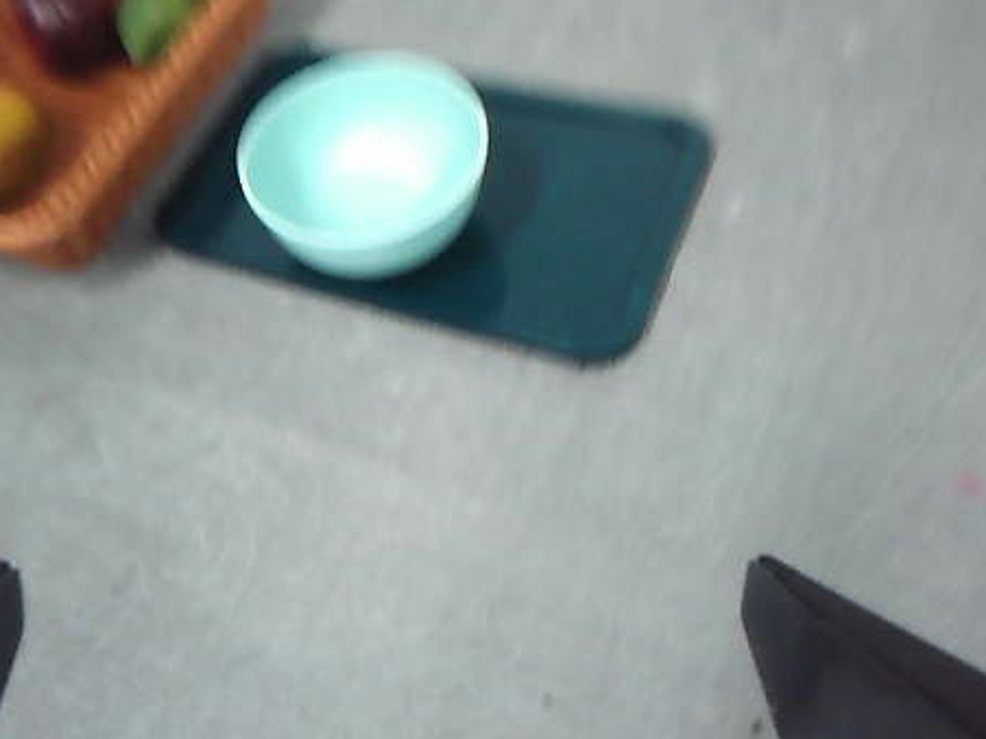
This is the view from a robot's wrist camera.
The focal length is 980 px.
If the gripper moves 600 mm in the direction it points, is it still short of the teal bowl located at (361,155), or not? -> No.
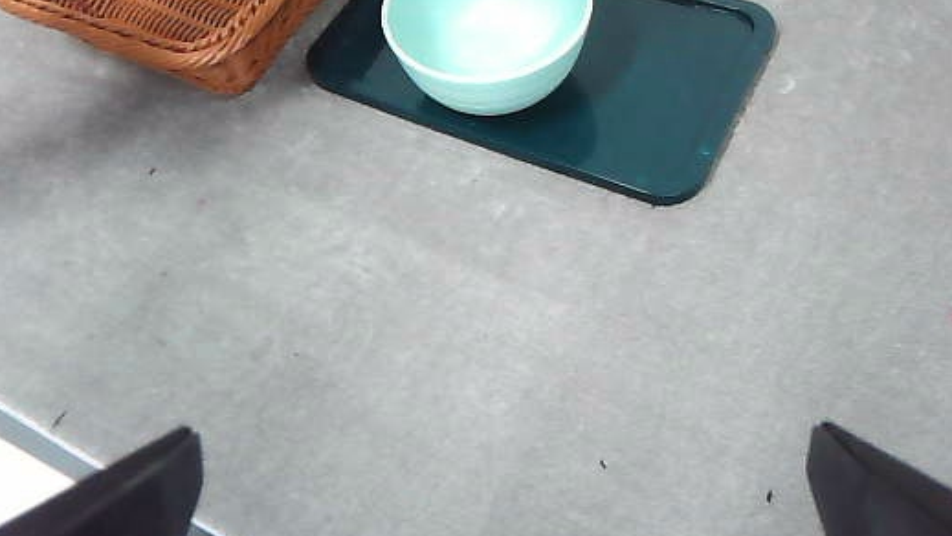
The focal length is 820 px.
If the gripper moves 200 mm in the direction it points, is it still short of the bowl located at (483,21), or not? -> Yes.
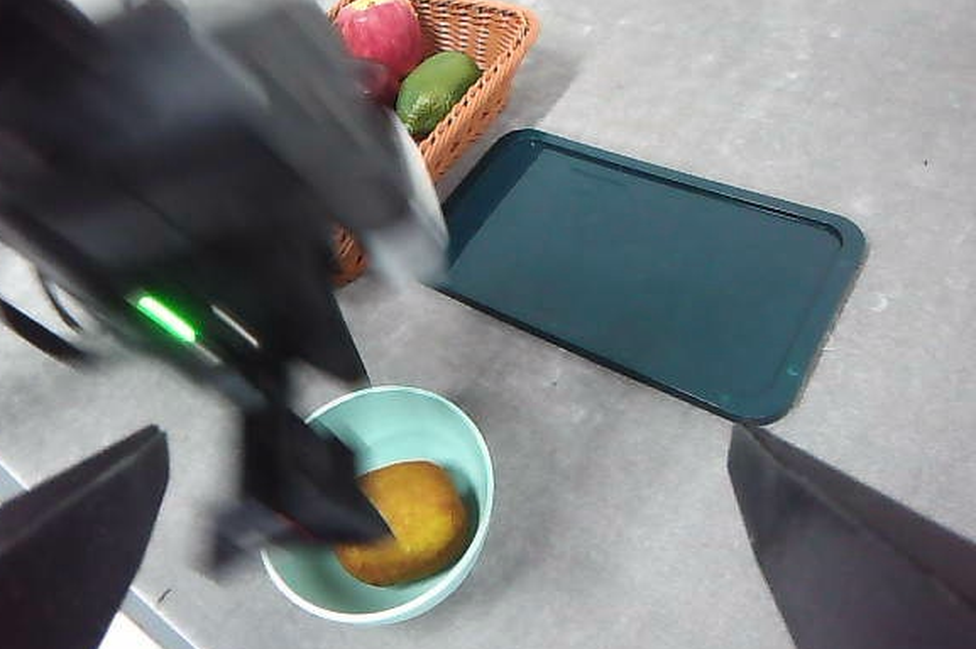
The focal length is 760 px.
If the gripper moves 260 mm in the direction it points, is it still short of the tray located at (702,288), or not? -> Yes.
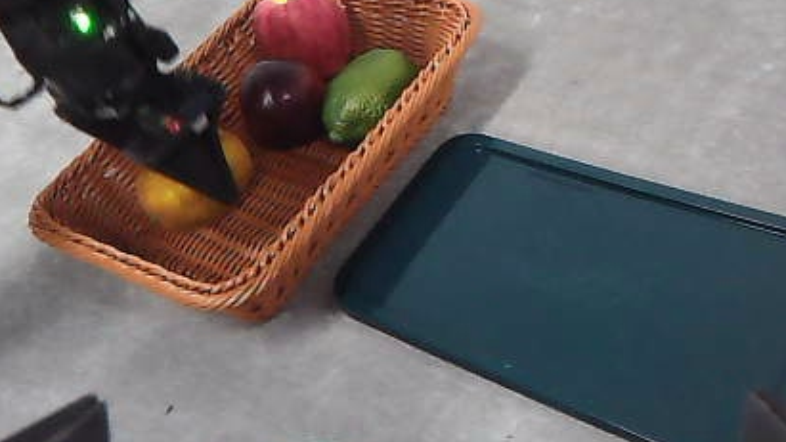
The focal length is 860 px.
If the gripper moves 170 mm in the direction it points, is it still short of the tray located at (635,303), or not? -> Yes.
